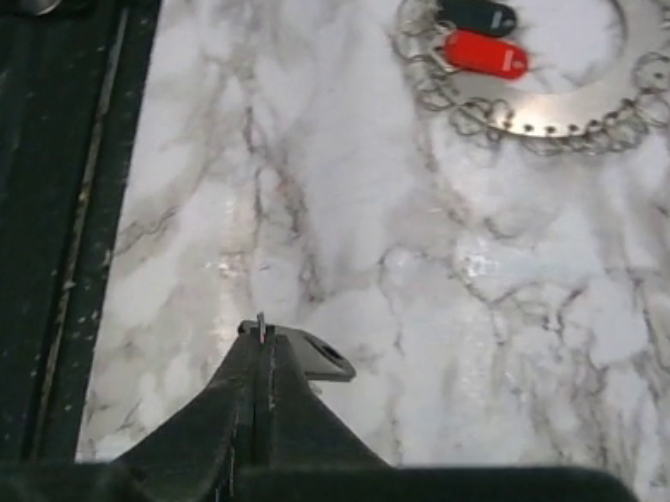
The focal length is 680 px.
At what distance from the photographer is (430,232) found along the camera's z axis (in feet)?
1.161

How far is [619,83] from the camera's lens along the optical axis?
14.66 inches

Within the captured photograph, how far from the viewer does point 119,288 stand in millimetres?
356

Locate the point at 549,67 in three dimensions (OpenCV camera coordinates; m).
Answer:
(0.119, -0.102, 0.383)

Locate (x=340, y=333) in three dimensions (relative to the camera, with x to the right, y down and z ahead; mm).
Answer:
(2, 41, 338)

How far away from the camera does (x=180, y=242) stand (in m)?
0.363

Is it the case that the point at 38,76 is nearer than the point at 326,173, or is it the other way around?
the point at 326,173

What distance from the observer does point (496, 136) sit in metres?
0.371

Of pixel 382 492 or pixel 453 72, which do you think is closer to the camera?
pixel 382 492

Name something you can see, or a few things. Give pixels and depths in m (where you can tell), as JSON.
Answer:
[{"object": "keyring", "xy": [657, 38]}, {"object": "black key", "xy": [477, 16], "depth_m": 0.389}, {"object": "red key", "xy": [485, 55], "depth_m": 0.381}]

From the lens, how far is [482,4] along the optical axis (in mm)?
391

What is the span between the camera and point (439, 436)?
31.6 cm

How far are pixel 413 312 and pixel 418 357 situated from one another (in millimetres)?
23

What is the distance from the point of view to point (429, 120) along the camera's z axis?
1.238 feet

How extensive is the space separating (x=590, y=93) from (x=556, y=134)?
32 millimetres

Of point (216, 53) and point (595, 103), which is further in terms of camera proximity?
point (216, 53)

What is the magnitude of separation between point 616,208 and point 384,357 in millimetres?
141

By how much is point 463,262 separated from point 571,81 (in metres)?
0.123
